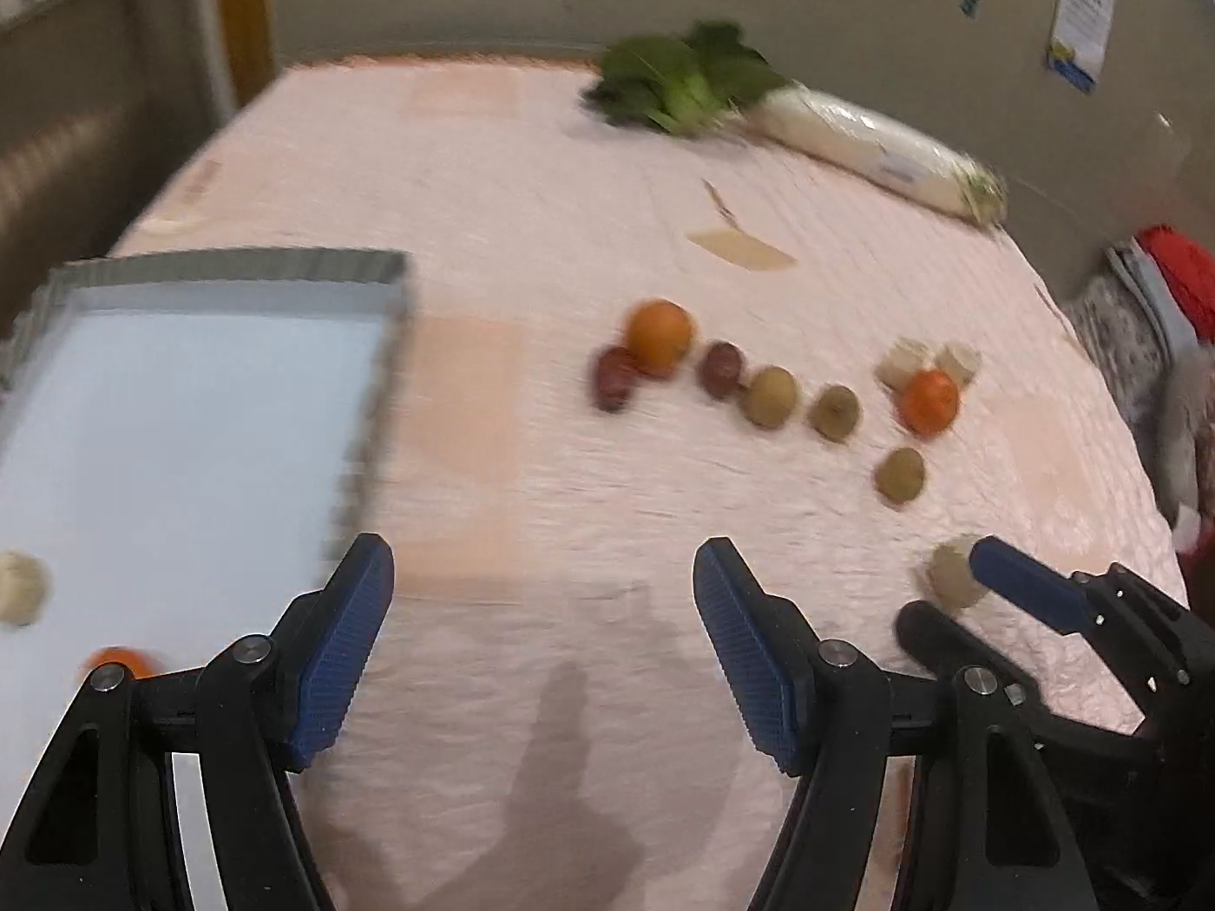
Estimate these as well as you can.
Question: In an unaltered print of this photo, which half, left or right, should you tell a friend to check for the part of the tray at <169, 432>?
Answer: Left.

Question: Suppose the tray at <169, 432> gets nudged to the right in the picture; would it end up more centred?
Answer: Yes.

